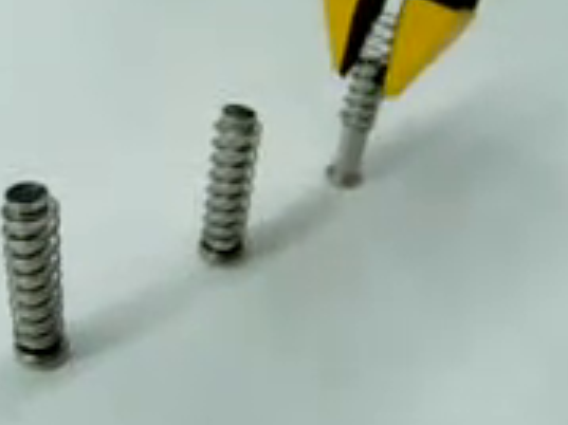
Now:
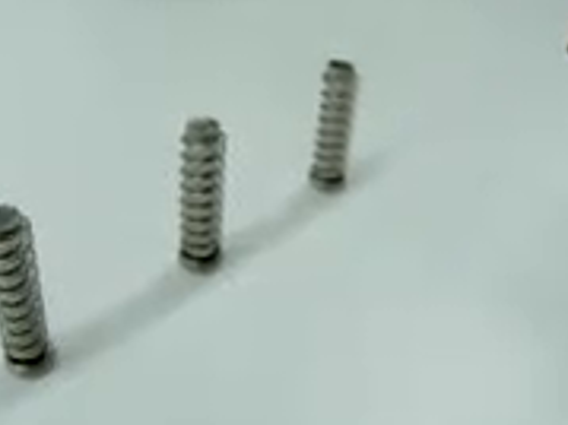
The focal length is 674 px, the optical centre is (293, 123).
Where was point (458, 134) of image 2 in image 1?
[477, 141]
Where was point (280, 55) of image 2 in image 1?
[293, 50]
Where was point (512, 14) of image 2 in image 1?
[525, 24]
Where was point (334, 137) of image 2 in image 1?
[358, 136]
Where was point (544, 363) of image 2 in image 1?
[567, 375]
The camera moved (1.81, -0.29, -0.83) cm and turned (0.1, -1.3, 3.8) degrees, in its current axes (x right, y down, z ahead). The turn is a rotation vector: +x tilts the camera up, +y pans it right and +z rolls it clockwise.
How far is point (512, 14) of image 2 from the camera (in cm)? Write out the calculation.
Match in image 1: (525, 24)
Lens distortion: too large to triangulate
Depth by eye ≈ 59.2 cm
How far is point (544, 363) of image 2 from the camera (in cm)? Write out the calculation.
Match in image 1: (567, 375)
Lens distortion: too large to triangulate
Depth by eye ≈ 21.8 cm
